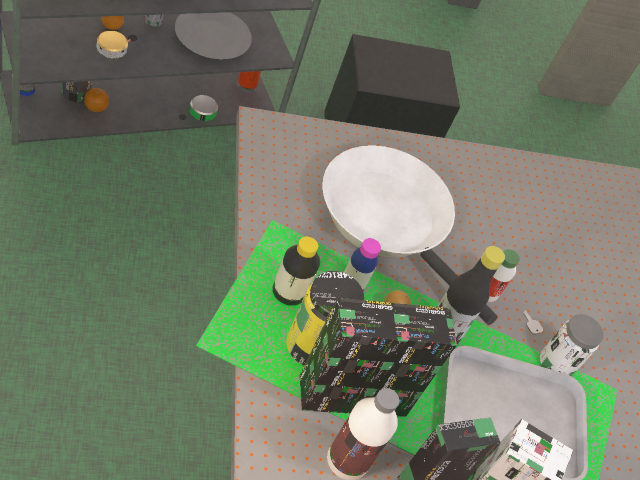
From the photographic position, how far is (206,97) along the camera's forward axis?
2.954m

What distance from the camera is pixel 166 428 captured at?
7.545ft

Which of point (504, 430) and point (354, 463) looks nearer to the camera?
point (354, 463)

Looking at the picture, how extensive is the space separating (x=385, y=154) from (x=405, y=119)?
3.673 feet

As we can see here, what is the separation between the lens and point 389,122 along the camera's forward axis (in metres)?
2.821

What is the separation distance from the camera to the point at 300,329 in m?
1.393

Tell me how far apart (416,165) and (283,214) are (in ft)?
0.897

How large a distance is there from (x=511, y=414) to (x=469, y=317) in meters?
0.176

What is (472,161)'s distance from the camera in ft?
5.973

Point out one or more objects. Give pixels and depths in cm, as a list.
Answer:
- pan [392,205]: 169.1 cm
- tray [515,399]: 150.4 cm

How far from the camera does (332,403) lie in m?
1.385

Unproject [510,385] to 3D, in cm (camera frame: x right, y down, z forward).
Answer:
(30.4, 23.2, 151.8)

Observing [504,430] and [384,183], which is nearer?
[504,430]

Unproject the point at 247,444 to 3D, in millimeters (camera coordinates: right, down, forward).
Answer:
(-102, 289, 1344)

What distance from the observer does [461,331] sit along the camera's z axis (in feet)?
4.840

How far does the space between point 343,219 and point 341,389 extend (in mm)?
380

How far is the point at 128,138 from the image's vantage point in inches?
111.33

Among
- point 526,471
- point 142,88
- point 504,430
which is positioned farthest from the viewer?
point 142,88
